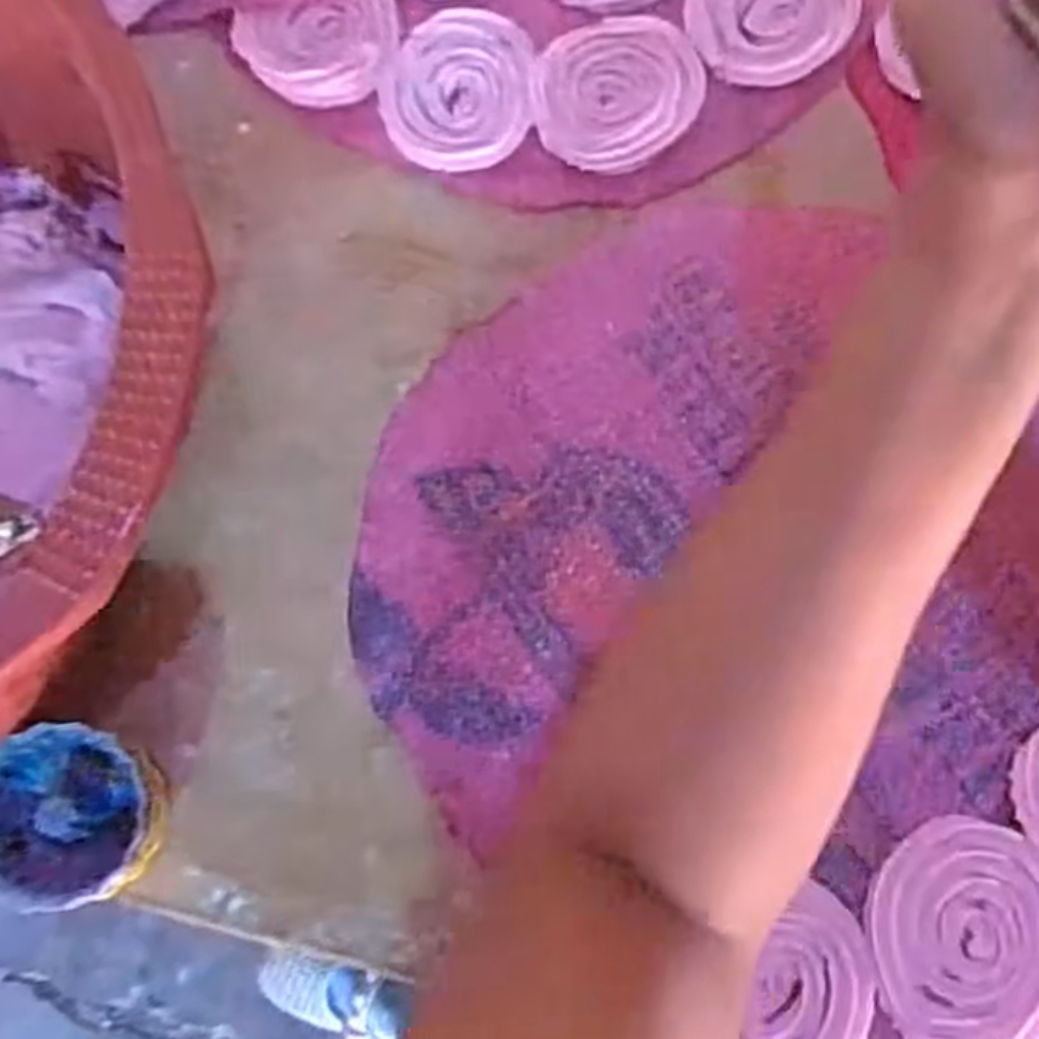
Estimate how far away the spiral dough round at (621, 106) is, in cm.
50.9
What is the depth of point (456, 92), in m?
0.508
